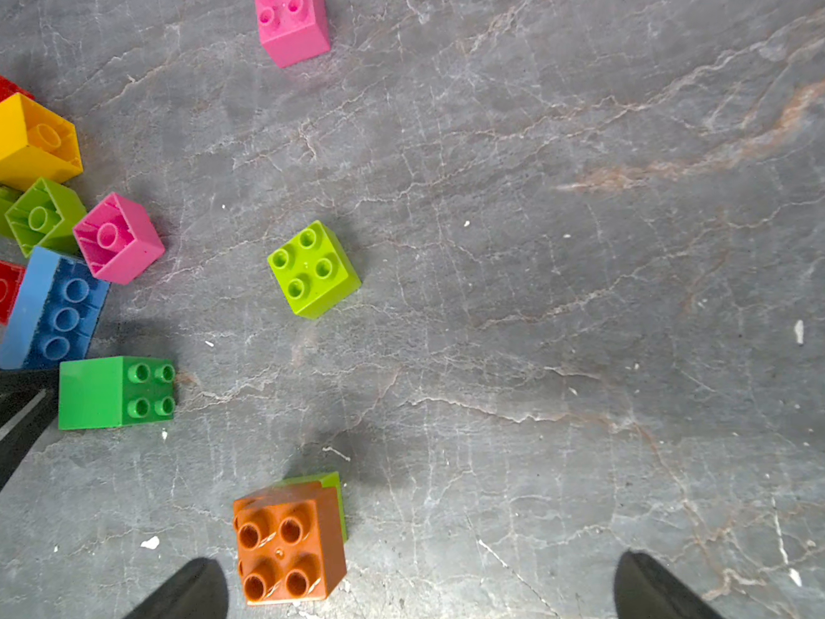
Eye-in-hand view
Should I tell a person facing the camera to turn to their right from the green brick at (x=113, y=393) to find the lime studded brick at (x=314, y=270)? no
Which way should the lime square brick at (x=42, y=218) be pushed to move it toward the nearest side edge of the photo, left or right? left
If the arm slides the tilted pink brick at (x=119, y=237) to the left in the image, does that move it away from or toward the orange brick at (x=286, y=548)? away from
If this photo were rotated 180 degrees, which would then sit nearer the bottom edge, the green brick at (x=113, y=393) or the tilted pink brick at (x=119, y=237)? the tilted pink brick
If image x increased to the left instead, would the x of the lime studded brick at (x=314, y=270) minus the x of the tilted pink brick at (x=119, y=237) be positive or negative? negative
